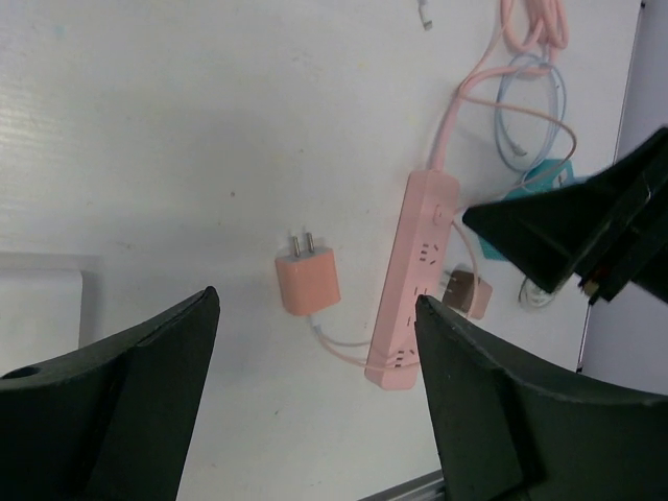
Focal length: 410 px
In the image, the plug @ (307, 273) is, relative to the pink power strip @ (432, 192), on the left.
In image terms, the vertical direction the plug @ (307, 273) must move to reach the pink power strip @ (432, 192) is up.
